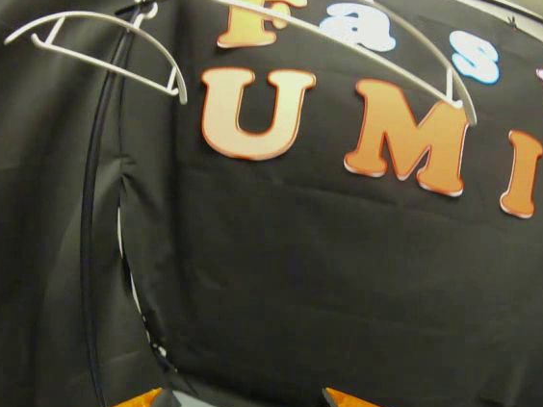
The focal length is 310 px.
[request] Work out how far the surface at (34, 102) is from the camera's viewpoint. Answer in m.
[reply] Roughly 0.511 m.
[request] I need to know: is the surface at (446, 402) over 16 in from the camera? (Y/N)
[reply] Y.
